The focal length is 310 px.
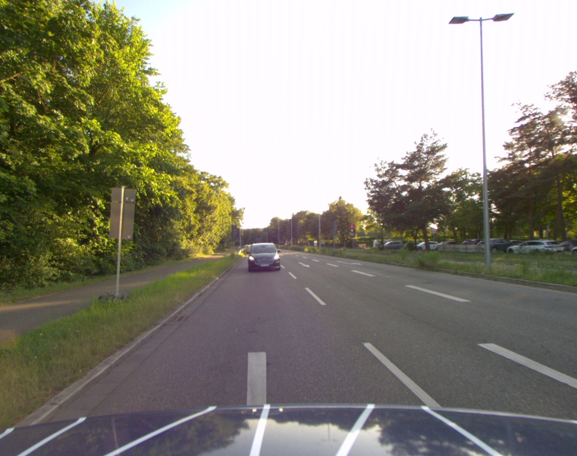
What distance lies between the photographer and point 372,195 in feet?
140

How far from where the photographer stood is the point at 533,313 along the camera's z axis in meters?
6.80

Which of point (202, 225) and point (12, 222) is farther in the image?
point (202, 225)

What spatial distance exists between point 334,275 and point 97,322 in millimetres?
11249

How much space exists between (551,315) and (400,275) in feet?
26.1

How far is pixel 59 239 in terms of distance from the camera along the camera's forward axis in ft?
35.6

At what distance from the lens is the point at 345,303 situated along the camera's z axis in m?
8.49

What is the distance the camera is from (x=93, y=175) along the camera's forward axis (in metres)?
12.6

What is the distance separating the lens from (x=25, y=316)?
21.6ft

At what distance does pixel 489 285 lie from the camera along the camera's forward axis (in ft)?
35.4

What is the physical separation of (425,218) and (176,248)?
92.8ft

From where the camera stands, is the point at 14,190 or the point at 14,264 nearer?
the point at 14,190

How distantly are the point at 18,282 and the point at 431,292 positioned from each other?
13164mm

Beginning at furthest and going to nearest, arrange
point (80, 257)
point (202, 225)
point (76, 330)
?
point (202, 225) → point (80, 257) → point (76, 330)

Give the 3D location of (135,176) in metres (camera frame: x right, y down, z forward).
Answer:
(-6.65, -2.19, 13.03)

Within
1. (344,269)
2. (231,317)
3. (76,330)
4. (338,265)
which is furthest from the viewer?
(338,265)

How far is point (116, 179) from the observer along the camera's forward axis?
12.5m

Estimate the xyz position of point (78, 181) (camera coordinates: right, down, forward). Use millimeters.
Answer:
(-8578, -1851, 12054)

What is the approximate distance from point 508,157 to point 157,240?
50.2 m

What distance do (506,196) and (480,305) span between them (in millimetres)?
48287

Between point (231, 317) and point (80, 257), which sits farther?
point (80, 257)

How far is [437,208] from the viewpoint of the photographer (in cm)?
3642

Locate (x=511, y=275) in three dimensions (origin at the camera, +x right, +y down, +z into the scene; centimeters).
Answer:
(769, 171, 1118)
